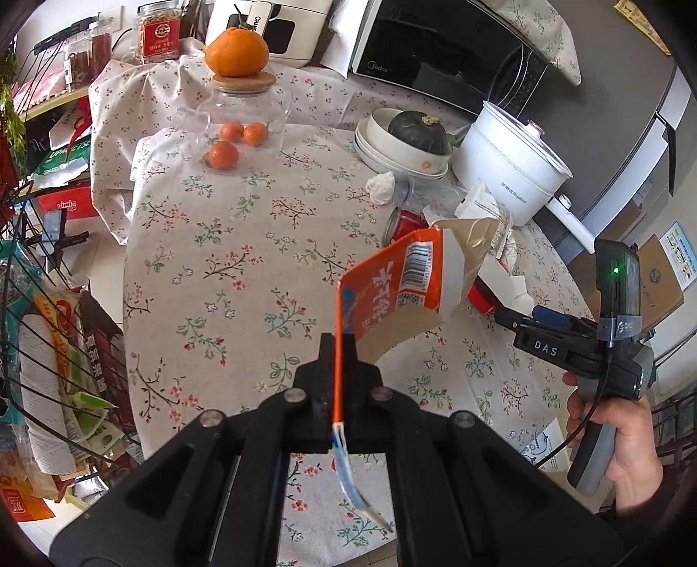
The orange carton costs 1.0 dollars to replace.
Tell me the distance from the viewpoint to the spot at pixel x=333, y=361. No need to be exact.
About 92 mm.

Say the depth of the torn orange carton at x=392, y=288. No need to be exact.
It's roughly 132 mm from the lens.

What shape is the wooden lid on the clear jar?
Round and flat

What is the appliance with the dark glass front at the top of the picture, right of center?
A microwave oven

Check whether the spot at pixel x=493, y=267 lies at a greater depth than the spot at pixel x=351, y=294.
Yes.

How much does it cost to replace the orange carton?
1.0 dollars

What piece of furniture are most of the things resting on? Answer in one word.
Table

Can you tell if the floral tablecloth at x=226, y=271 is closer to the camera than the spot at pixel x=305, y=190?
Yes.

